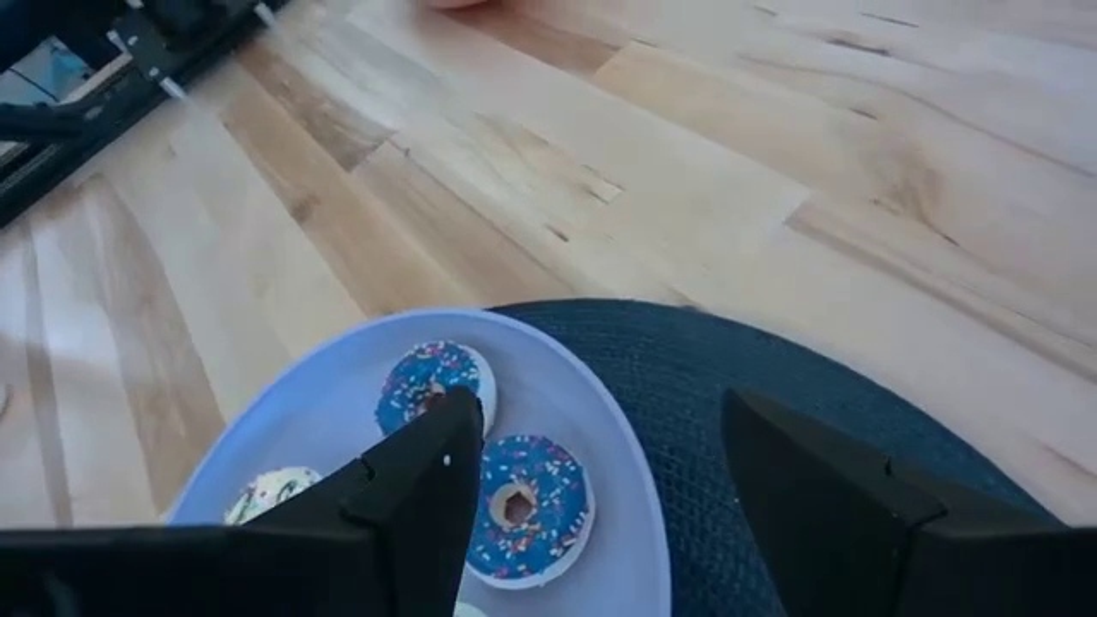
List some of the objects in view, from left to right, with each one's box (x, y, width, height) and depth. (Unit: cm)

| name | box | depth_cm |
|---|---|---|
| blue frosted donut | [375, 341, 120, 96] | 21.4 |
| blue frosted donut | [466, 435, 129, 155] | 17.4 |
| dark round placemat | [495, 300, 556, 317] | 20.5 |

